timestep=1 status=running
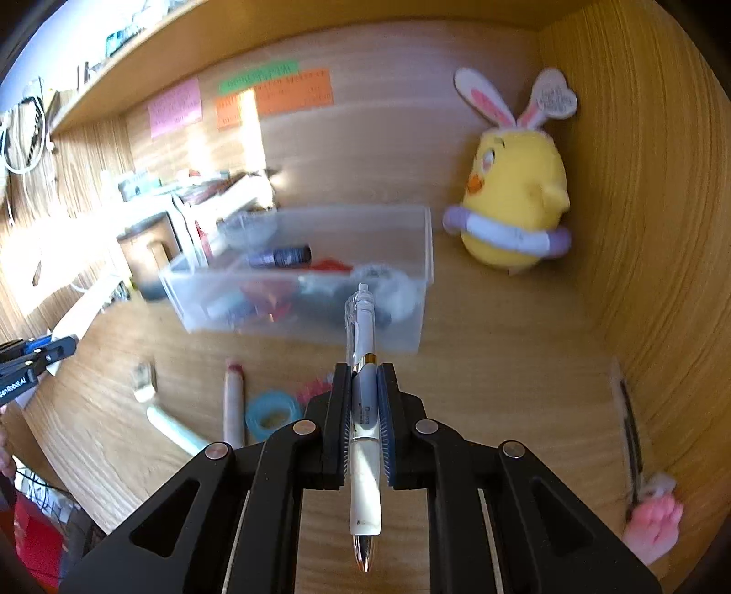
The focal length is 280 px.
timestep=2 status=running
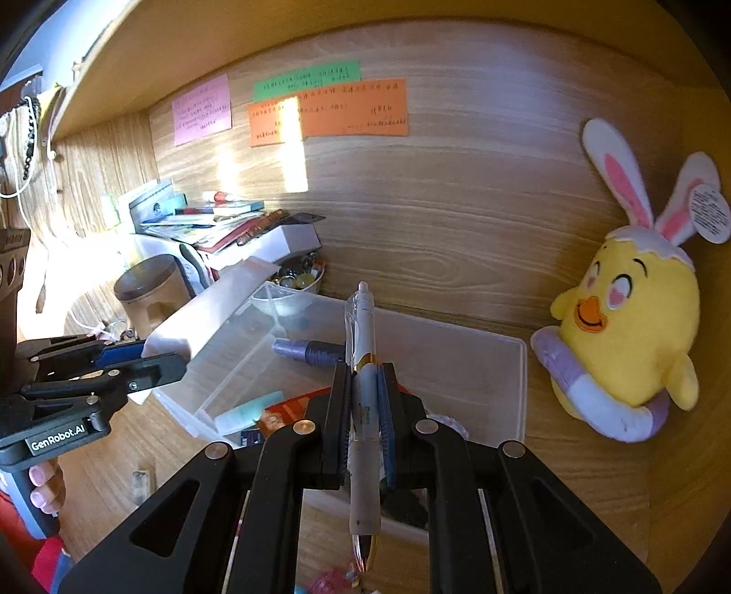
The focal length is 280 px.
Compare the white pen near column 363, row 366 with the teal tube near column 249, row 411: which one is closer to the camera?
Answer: The white pen
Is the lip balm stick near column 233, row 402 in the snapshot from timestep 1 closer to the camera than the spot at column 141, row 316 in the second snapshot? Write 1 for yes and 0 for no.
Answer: 1
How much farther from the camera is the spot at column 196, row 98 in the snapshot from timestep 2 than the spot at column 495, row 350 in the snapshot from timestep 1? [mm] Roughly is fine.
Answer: 67 millimetres
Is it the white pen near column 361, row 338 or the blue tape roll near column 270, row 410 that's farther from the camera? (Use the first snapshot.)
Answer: The blue tape roll
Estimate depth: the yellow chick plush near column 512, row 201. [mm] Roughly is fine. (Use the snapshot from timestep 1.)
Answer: 248 millimetres
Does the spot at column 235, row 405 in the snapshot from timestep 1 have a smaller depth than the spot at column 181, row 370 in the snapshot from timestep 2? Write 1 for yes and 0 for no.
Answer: 0
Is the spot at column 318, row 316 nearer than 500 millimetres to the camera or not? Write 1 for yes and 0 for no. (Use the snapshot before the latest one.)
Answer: 1
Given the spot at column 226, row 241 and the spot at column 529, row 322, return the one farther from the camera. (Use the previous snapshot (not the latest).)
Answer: The spot at column 226, row 241
